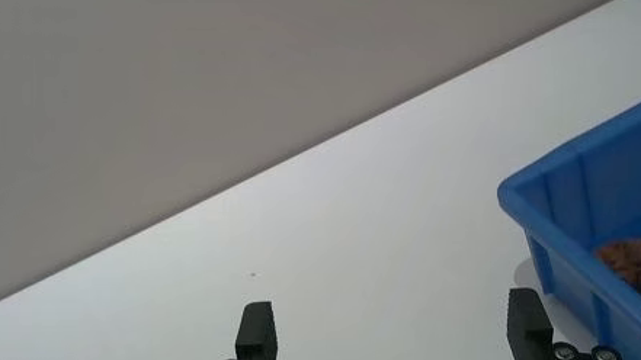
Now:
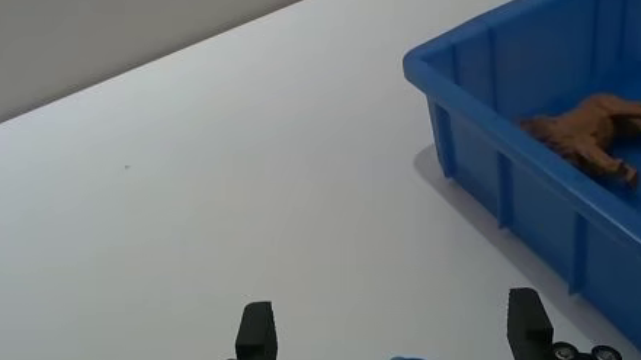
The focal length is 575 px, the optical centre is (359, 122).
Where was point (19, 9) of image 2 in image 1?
[161, 132]
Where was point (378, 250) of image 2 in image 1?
out of view
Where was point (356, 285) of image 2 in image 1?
out of view
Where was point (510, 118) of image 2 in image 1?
[607, 232]
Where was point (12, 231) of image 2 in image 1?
[159, 335]
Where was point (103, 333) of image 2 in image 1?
out of view
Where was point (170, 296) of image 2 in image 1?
out of view
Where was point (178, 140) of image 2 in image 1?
[295, 248]
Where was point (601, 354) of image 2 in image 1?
on the gripper
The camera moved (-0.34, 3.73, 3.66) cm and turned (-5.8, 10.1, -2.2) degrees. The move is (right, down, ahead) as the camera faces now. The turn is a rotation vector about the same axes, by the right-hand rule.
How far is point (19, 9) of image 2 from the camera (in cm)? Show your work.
In image 1: (161, 132)
Lens distortion: small
Corrected for the turn = (161, 132) rotated by (5.8, -10.1, 2.2) degrees = (39, 62)
Parallax in y = 62 - 9 = 53 px
Pixels from centre = 62 - 122 = -60 px
Depth = (focal length * move down - pixels from centre * move ahead) / parallax = (575 * 3.73 - (-60) * 3.66) / 53 = (2144.75 - (-219.6)) / 53 = 2364.35 / 53 = 44.6 cm
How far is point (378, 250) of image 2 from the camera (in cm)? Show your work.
In image 1: out of view, so can't triangulate
Depth ≈ 28.3 cm
